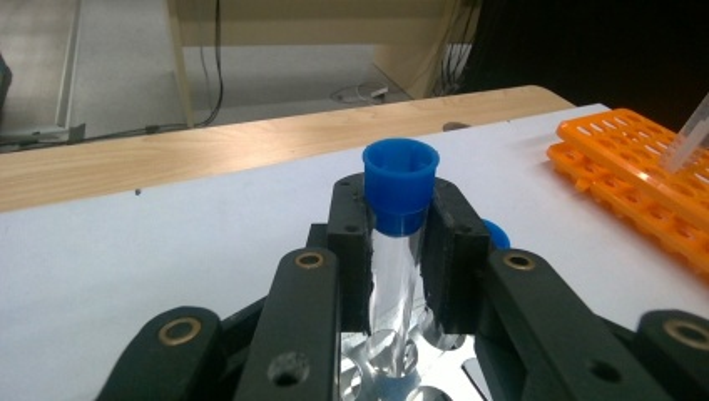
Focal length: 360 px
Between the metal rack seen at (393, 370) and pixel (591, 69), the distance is 1.33 meters.
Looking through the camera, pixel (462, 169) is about 0.35 meters away.
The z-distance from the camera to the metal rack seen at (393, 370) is 0.10 meters.
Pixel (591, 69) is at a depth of 1.12 meters.
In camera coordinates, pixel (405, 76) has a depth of 1.98 meters.
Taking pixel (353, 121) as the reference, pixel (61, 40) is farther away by 1.51 meters.
